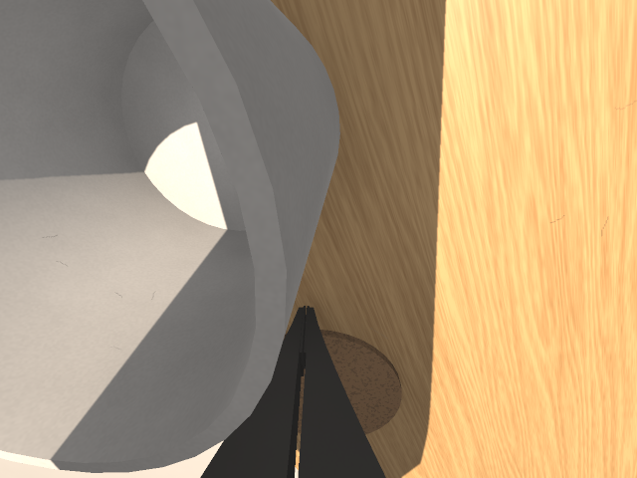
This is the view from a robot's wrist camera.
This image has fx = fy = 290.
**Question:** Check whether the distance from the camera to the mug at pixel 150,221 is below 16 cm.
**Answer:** yes

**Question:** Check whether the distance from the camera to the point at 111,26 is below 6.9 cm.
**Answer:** no

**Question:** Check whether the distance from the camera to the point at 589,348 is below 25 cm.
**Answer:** yes

